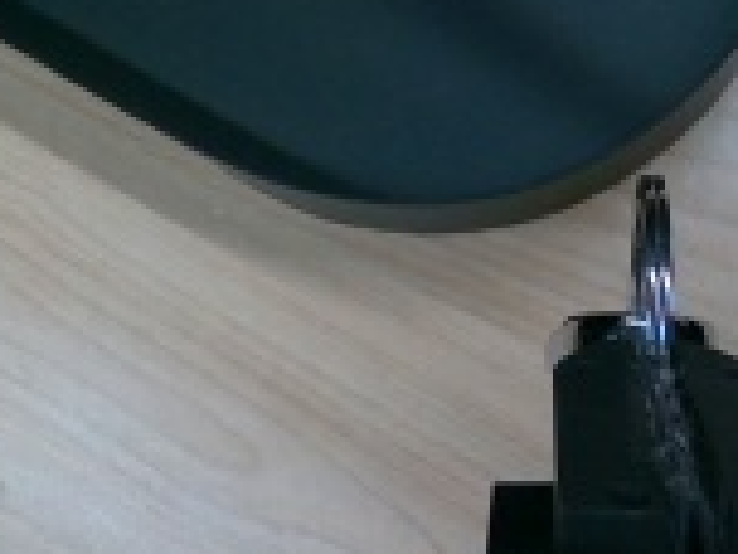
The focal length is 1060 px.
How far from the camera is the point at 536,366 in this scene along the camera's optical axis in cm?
21.3

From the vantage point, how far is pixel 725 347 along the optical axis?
0.205 metres

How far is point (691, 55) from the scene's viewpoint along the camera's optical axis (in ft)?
0.703

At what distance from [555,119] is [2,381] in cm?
12.8

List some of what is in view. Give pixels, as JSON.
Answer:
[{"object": "small metal ring", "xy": [653, 264]}]

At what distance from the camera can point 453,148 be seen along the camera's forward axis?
0.222 metres

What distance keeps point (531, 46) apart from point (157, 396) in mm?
106

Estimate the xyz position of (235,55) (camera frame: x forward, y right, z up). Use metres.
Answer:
(0.236, -0.026, 0.045)

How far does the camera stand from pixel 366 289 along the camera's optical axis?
0.732 feet

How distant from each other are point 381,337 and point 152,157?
0.062 m

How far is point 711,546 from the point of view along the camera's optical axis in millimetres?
75

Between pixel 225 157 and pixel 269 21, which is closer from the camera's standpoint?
pixel 225 157

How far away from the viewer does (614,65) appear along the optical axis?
21.8cm

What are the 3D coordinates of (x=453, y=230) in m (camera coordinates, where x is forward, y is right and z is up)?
(0.216, 0.018, 0.009)

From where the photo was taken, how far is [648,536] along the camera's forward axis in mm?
76

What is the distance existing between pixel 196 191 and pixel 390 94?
4.5 centimetres

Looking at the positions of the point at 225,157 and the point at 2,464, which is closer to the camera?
the point at 225,157
